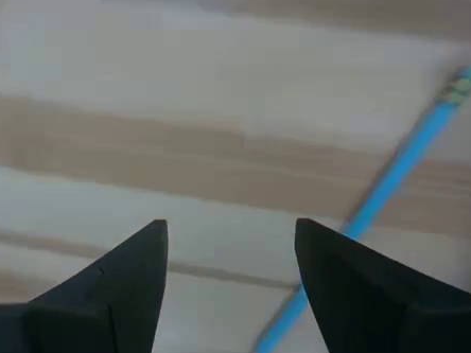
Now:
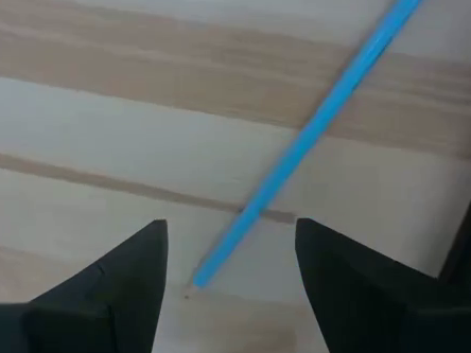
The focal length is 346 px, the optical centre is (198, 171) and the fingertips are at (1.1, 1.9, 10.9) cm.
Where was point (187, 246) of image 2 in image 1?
[248, 321]
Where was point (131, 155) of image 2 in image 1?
[200, 244]
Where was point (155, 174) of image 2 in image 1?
[220, 259]
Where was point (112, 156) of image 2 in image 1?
[184, 245]
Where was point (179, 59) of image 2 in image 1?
[244, 167]
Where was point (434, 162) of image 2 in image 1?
[464, 244]
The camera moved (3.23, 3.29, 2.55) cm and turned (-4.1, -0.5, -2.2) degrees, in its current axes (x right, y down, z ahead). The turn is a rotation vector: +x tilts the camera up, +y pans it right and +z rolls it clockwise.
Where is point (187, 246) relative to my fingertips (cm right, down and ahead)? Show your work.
In image 1: (248, 321)
Lens distortion: small
Corrected for the turn = (248, 321) rotated by (4.1, 0.5, 2.2) degrees = (244, 294)
Parallax in x = 244 - 187 = 57 px
Pixels from centre = 244 - 198 = 46 px
Depth = (focal length · move right - pixels from centre · move ahead) / parallax = (346 · 3.23 - 46 · 2.55) / 57 = (1117.58 - 117.3) / 57 = 1000.28 / 57 = 17.5 cm
Right of the camera = (x - centre x) · depth / focal length = (187 - 198) · 17.5 / 346 = -0.6 cm
Down from the camera = (y - centre y) · depth / focal length = (246 - 171) · 17.5 / 346 = 3.8 cm
Offset = (right, down, depth) - fingertips = (-0.6, 3.8, 17.5) - (1.1, 1.9, 10.9) = (-1.7, 1.9, 6.6) cm
Is that point where the fingertips would close? no
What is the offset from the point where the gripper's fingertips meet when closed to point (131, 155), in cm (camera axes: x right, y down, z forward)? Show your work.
In image 1: (200, 244)
Lens distortion: small
Corrected for the turn = (200, 244) rotated by (4.1, 0.5, 2.2) degrees = (201, 219)
Parallax in x = 201 - 131 = 70 px
Pixels from centre = 201 - 198 = 3 px
Depth = (focal length · move right - pixels from centre · move ahead) / parallax = (346 · 3.23 - 3 · 2.55) / 70 = (1117.58 - 7.65) / 70 = 1109.93 / 70 = 15.9 cm
Right of the camera = (x - centre x) · depth / focal length = (131 - 198) · 15.9 / 346 = -3.1 cm
Down from the camera = (y - centre y) · depth / focal length = (155 - 171) · 15.9 / 346 = -0.7 cm
Offset = (right, down, depth) - fingertips = (-3.1, -0.7, 15.9) - (1.1, 1.9, 10.9) = (-4.2, -2.6, 5.0) cm
Is that point where the fingertips would close? no
